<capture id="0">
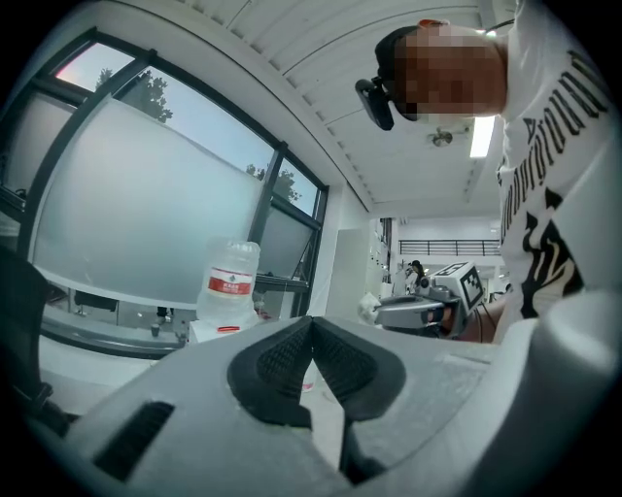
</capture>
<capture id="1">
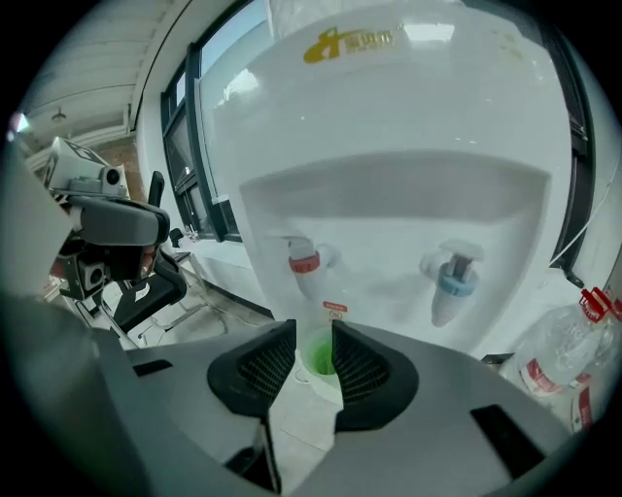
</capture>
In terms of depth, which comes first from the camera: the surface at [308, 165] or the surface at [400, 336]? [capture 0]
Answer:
The surface at [400, 336]
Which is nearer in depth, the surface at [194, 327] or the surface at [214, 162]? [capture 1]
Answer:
The surface at [194, 327]
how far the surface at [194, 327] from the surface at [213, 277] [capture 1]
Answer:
0.43 metres
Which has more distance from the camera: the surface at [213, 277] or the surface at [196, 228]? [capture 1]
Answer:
The surface at [196, 228]
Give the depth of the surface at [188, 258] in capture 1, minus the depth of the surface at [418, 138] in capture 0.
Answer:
-0.20 metres
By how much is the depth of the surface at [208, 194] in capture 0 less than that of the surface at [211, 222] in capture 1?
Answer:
0.22 metres
